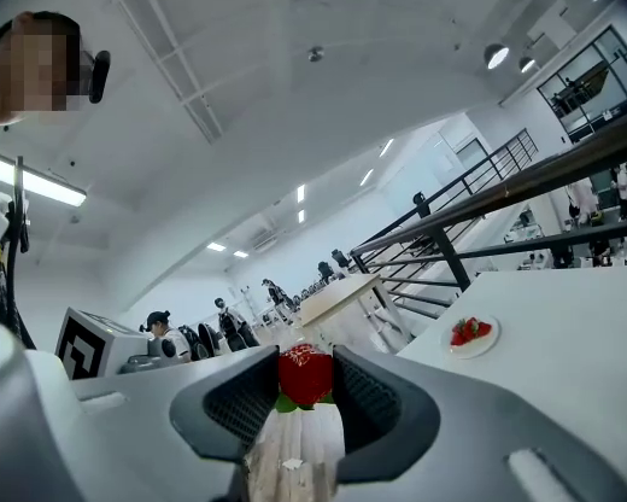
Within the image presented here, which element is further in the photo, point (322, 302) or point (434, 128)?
point (434, 128)

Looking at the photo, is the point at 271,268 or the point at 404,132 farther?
the point at 271,268

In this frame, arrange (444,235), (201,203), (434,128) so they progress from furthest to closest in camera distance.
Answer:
(434,128), (201,203), (444,235)

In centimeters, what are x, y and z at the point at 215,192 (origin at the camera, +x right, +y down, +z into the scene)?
(-132.7, -80.6, 223.9)

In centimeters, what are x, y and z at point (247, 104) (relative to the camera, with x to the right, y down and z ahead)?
(-93.9, -215.6, 218.1)

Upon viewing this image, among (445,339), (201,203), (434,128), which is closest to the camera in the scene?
(445,339)

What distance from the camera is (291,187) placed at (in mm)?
2373

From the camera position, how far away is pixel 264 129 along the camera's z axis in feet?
7.641

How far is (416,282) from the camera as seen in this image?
49.91 inches

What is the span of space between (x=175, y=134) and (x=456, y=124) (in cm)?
660.2

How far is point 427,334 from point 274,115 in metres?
3.086

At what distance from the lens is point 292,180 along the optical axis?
237.7 cm

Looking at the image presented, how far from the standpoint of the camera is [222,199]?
2248 millimetres

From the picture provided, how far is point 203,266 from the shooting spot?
520.6 cm

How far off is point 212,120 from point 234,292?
4798mm

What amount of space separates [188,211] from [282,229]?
11.541 feet

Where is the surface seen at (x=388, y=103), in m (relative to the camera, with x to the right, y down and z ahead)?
(1.306, -2.559, 2.558)

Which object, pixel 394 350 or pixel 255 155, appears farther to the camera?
pixel 255 155

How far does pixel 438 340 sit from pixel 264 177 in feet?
8.165

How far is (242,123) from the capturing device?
2.287m

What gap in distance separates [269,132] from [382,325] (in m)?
3.070

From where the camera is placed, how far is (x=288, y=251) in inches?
223.58

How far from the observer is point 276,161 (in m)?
2.352
